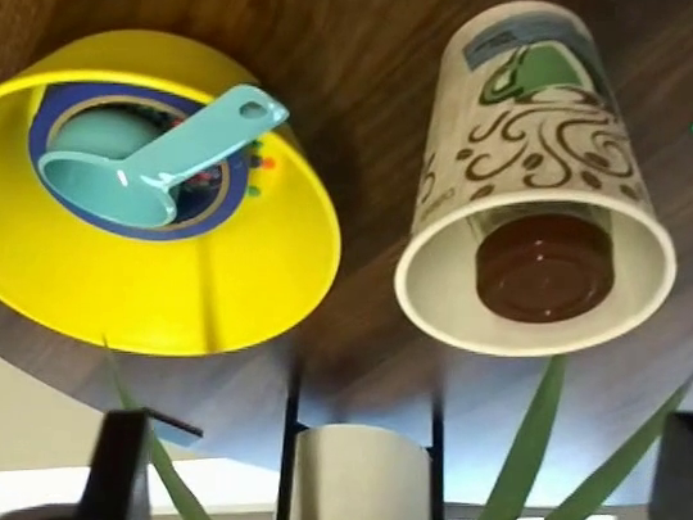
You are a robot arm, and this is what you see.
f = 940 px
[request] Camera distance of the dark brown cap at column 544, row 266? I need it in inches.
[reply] ~12.4 inches.
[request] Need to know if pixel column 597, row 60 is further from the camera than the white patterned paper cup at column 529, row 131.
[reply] Yes.
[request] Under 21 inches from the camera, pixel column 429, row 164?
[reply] Yes.
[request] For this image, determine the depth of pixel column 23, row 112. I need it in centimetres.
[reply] ~40.7 centimetres.
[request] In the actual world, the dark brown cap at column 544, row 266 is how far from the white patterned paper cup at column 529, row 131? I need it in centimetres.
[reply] ~4.4 centimetres.
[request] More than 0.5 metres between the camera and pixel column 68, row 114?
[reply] No.
